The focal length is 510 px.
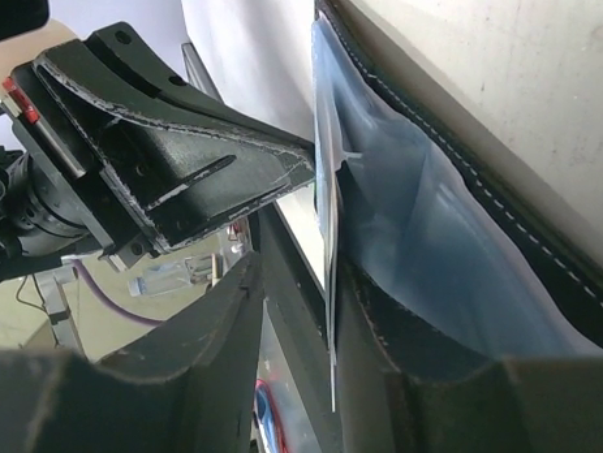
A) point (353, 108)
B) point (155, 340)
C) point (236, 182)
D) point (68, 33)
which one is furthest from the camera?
point (68, 33)

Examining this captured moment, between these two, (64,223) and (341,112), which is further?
(64,223)

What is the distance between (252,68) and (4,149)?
0.16 metres

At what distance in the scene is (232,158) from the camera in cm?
20.8

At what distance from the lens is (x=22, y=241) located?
0.29 m

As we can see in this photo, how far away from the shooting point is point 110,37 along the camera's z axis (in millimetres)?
219

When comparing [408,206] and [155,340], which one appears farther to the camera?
[408,206]

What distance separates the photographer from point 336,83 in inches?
5.64

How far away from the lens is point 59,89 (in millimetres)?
204

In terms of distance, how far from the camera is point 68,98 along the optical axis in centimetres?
20.5

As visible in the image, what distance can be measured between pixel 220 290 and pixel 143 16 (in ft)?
2.20

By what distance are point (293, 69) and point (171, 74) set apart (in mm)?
55

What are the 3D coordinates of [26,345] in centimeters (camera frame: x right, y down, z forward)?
(-49.4, 21.4, 92.0)

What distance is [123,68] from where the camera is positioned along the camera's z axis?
0.22 meters

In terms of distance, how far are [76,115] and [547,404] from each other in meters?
0.21

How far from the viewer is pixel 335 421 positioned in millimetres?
316

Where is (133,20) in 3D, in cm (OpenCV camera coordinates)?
(-22.9, -28.1, 67.4)

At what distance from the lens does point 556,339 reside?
0.290 feet

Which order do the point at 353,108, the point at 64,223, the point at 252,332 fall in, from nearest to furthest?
the point at 252,332, the point at 353,108, the point at 64,223

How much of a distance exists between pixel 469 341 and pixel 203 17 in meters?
0.42

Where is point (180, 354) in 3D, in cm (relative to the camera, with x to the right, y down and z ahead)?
(-1.8, 1.9, 7.6)

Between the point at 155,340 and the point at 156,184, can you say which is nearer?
the point at 155,340

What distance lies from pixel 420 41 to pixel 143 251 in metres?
0.16
